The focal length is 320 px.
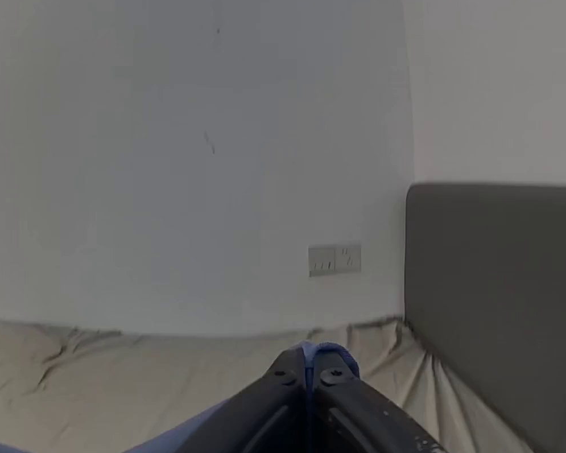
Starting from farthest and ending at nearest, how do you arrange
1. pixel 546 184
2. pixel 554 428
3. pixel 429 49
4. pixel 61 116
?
pixel 61 116 → pixel 429 49 → pixel 546 184 → pixel 554 428

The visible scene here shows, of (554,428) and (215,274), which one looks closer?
(554,428)

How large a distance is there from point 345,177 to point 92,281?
0.97m

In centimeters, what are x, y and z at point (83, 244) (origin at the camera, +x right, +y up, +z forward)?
(-71.3, -7.1, 102.3)

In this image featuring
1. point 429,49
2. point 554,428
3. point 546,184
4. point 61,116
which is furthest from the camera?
point 61,116

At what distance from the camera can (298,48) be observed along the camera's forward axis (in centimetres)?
97.5

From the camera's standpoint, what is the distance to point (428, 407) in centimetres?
61.4

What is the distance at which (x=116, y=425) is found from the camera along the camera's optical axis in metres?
0.59

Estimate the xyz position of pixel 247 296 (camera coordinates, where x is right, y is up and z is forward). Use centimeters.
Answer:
(-12.1, -23.5, 107.5)

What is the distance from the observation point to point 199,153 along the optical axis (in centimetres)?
100.7

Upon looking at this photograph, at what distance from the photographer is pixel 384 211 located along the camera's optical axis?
1.06 meters

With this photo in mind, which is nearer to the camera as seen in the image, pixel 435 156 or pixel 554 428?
pixel 554 428

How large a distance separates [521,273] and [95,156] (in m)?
1.24

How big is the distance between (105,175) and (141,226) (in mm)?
219

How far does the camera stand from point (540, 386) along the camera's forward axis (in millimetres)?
396

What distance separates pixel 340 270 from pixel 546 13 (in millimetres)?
942

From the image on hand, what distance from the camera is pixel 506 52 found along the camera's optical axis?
518 mm

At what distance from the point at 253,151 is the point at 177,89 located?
33.7 cm

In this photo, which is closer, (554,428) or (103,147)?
(554,428)

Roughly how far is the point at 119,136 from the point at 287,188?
600 mm

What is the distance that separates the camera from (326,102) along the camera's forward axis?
1.00 metres

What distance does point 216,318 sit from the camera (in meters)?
1.08

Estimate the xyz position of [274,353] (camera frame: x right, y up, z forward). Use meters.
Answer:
(-0.031, -0.388, 0.947)
